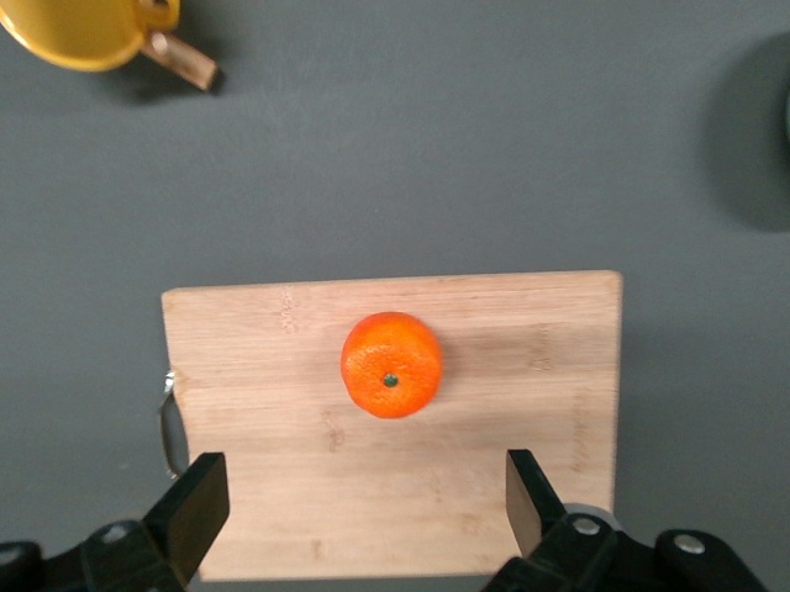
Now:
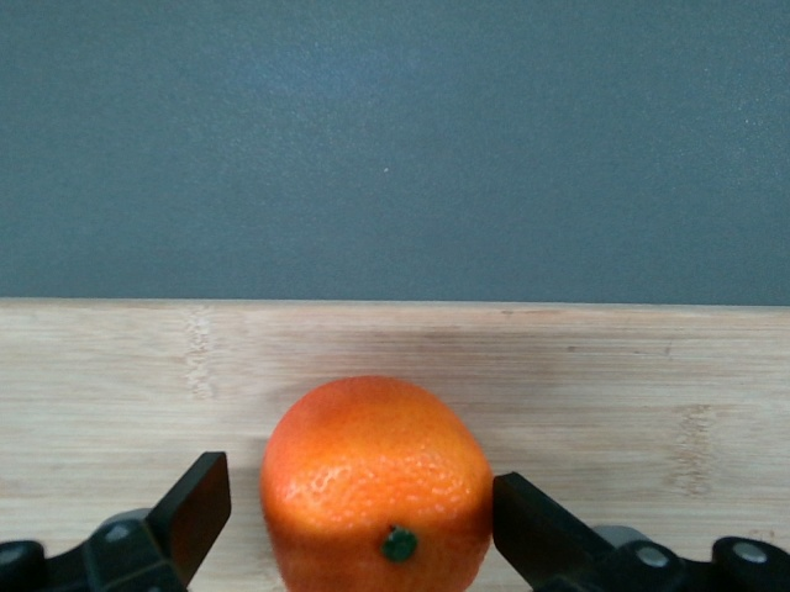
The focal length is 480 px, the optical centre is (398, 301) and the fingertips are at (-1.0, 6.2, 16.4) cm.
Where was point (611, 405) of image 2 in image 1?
[498, 325]
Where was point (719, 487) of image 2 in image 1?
[557, 366]
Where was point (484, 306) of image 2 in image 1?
[428, 278]
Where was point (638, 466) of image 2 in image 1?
[514, 357]
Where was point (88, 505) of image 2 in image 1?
[234, 390]
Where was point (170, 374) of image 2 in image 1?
[273, 321]
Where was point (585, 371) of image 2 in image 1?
[483, 309]
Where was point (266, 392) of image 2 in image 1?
[321, 328]
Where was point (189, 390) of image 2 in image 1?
[283, 328]
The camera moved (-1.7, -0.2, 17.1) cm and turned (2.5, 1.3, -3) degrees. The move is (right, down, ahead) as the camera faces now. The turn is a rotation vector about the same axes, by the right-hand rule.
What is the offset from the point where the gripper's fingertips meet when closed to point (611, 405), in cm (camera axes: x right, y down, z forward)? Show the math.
In image 1: (498, 325)
Lens distortion: small
With the camera's turn undone = (498, 325) rotated by (-2.5, -1.3, 3) degrees = (485, 351)
Disparity in x = 485 - 611 = -126 px
Pixels from centre = 485 - 398 = 87 px
Depth = (focal length × move right - pixels from centre × move ahead) / disparity = (480 × (-1.7) - 87 × 17.1) / (-126) = (-816 - 1487.7) / (-126) = -2303.7 / (-126) = 18.3 cm
Right of the camera = (x - centre x) × depth / focal length = (611 - 398) × 18.3 / 480 = 8.1 cm
Down from the camera = (y - centre y) × depth / focal length = (405 - 301) × 18.3 / 480 = 4.0 cm
Offset = (right, down, depth) - fingertips = (8.1, 4.0, 18.3) - (-1.0, 6.2, 16.4) = (9.1, -2.2, 1.9) cm
If I closed now, would that point be between the fingertips? no
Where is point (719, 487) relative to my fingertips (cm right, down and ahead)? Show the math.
In image 1: (557, 366)
Lens distortion: small
With the camera's turn undone = (557, 366) rotated by (-2.5, -1.3, 3) degrees = (542, 395)
Disparity in x = 542 - 719 = -177 px
Pixels from centre = 542 - 398 = 144 px
Depth = (focal length × move right - pixels from centre × move ahead) / disparity = (480 × (-1.7) - 144 × 17.1) / (-177) = (-816 - 2462.4) / (-177) = -3278.4 / (-177) = 18.5 cm
Right of the camera ≈ 12.5 cm
Down from the camera ≈ 7.3 cm
Offset = (right, down, depth) - fingertips = (12.5, 7.3, 18.5) - (-1.0, 6.2, 16.4) = (13.5, 1.1, 2.1) cm
If I closed now, would that point be between the fingertips? no
